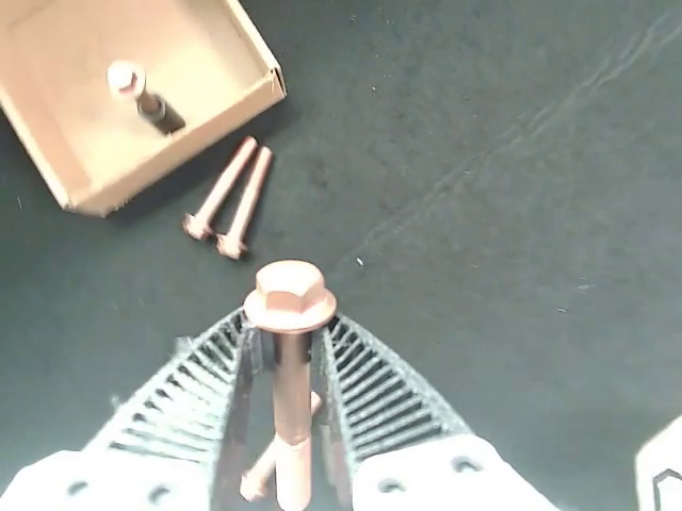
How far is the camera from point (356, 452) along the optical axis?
85 mm

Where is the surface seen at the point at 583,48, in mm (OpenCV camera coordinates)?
(182, -158, 361)

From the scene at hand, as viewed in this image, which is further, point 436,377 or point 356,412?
point 436,377

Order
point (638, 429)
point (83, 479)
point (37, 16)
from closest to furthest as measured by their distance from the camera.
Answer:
point (83, 479)
point (638, 429)
point (37, 16)

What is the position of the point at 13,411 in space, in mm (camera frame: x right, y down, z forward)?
(-233, 109, 343)

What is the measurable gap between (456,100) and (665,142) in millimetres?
147

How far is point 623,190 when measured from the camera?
1.090 feet

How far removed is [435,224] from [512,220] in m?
0.05

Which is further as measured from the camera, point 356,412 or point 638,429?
point 638,429

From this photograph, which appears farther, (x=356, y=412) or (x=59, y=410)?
(x=59, y=410)

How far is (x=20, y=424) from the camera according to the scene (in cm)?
34.0

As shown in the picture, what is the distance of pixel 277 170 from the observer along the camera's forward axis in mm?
366

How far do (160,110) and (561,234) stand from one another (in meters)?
0.30

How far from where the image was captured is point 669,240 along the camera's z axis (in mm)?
321

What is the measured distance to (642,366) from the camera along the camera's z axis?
304 millimetres

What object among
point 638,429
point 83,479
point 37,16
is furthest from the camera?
point 37,16

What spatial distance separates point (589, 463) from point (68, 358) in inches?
14.02

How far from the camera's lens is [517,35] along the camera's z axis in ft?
1.21

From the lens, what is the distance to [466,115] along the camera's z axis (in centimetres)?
35.9

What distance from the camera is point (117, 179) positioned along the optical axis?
0.34 meters

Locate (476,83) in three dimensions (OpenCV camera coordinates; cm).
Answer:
(10.4, -13.3, 36.4)

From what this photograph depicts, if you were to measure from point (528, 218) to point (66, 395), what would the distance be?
34.7cm

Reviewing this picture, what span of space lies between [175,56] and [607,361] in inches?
15.35
